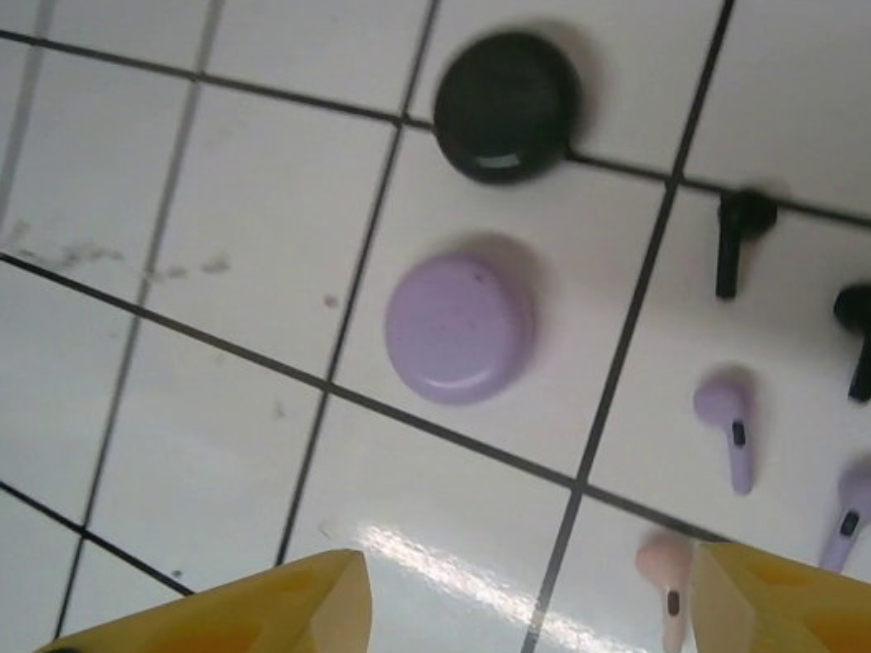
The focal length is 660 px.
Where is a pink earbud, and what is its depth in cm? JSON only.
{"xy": [668, 586], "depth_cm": 19.5}
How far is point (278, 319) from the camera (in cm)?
24.9
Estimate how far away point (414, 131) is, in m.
0.231
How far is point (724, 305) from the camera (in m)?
0.194
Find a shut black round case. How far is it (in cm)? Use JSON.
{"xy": [504, 106], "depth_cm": 19.9}
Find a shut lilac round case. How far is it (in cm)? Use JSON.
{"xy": [460, 328], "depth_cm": 20.2}
